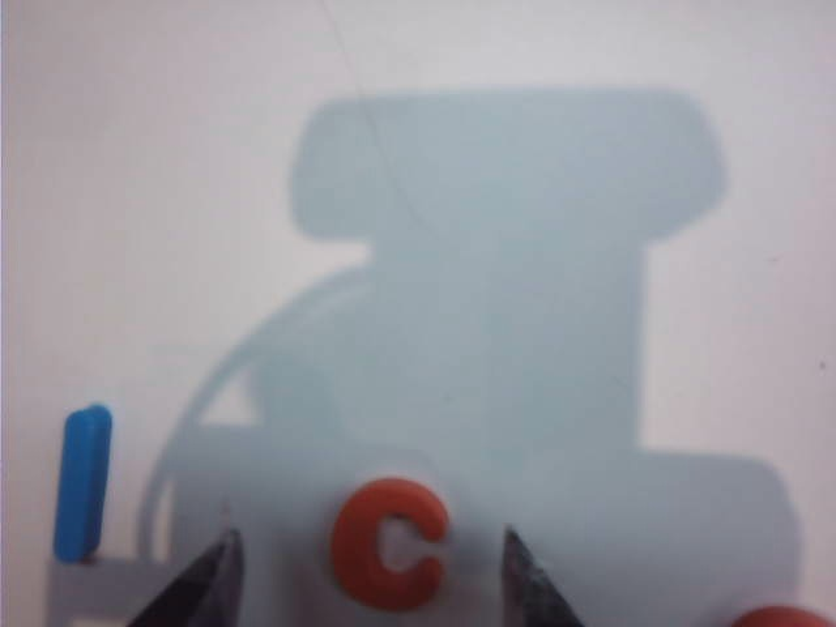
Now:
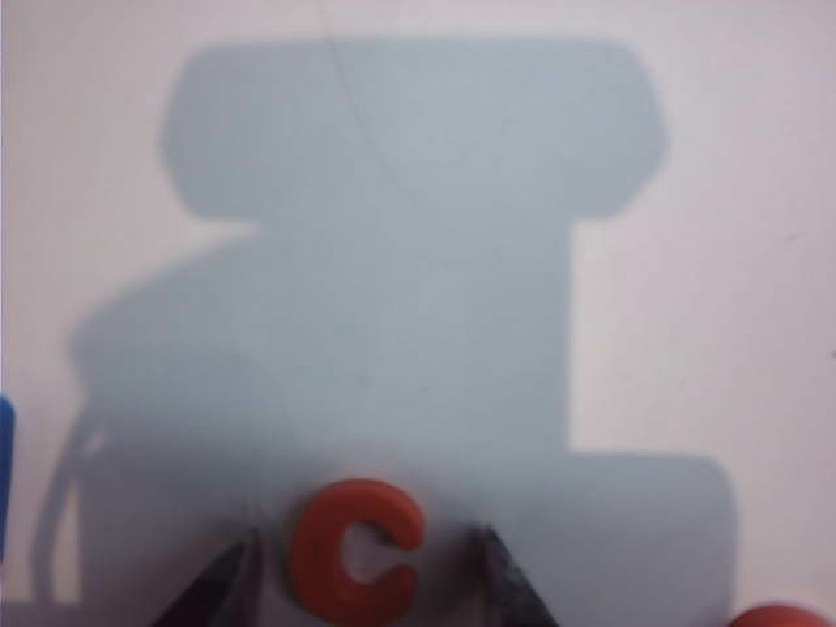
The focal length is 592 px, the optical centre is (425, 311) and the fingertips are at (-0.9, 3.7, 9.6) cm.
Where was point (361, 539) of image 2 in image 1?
[395, 531]
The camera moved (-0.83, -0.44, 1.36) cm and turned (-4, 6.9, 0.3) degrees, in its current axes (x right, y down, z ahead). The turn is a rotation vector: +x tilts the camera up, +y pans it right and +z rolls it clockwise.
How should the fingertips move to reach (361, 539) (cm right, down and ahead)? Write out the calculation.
In image 1: (395, 531)
Lens distortion: small
With the camera's turn undone = (395, 531) rotated by (4, -6.9, -0.3) degrees = (325, 488)
Parallax in y = 488 - 539 = -51 px
Pixels from centre = 488 - 311 = 177 px
Depth = (focal length * move down - pixels from centre * move ahead) / parallax = (592 * (-0.44) - 177 * 1.36) / (-51) = (-260.48 - 240.72) / (-51) = -501.2 / (-51) = 9.8 cm
Right of the camera = (x - centre x) * depth / focal length = (361 - 425) * 9.8 / 592 = -1.1 cm
Down from the camera = (y - centre y) * depth / focal length = (539 - 311) * 9.8 / 592 = 3.8 cm
From the fingertips = (right, down, depth) - fingertips = (-1.1, 3.8, 9.8) - (-0.9, 3.7, 9.6) = (-0.2, 0.1, 0.2) cm
Between the fingers? yes
